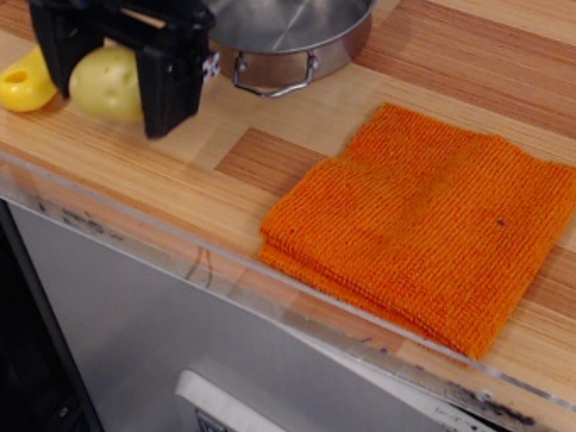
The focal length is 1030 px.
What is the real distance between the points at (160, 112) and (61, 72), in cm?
6.0
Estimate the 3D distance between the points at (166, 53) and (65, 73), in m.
0.075
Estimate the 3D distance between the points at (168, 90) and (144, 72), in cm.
1.2
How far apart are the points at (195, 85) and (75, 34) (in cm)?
6.2
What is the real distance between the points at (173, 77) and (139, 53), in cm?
1.7
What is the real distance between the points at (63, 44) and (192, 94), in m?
0.061
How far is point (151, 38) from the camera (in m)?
0.424
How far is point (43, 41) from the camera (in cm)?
45.0
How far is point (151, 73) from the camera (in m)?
0.418
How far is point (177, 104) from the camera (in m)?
0.446
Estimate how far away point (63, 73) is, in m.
0.460
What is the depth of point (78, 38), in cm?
45.9
